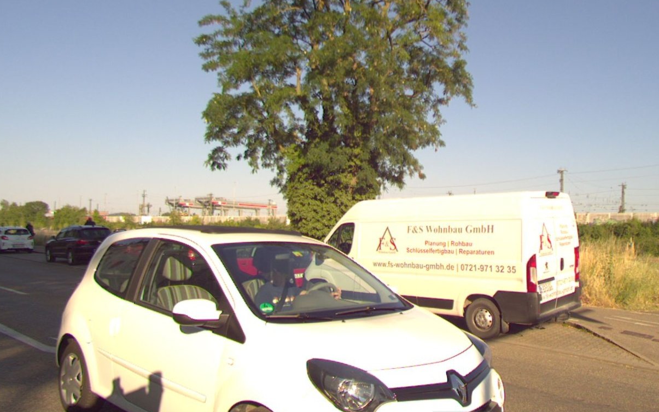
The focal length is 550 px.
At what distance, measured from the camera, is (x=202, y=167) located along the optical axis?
22.3 m

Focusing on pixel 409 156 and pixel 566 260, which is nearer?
pixel 566 260

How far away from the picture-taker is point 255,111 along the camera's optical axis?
24069mm

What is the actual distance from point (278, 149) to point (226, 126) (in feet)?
8.22

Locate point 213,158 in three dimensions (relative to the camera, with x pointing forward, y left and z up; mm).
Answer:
(22482, 4636, 1850)

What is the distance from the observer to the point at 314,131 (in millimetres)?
21737

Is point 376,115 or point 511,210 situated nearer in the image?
point 511,210

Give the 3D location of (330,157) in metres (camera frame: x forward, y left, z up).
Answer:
(20.21, -0.06, 1.73)

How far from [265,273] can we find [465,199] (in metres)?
5.70

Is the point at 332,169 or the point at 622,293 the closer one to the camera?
the point at 622,293

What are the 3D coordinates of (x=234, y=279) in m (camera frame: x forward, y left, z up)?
(5.16, 0.87, -0.66)

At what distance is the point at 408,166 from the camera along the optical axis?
2211 centimetres

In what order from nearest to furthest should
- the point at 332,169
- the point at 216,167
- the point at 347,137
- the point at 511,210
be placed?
1. the point at 511,210
2. the point at 332,169
3. the point at 347,137
4. the point at 216,167

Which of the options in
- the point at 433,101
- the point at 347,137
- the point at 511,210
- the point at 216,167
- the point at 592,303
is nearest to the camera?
the point at 511,210

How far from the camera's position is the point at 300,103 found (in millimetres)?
20867

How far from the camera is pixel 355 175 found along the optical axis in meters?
22.0

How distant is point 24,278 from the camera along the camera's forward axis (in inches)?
697

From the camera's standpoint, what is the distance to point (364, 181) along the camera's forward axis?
21.0m

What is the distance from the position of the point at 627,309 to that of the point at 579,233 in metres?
3.24

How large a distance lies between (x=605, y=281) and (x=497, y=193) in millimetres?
5496

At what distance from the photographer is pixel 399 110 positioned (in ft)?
66.5

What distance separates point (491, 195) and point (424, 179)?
507 inches

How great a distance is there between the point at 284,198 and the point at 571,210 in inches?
699
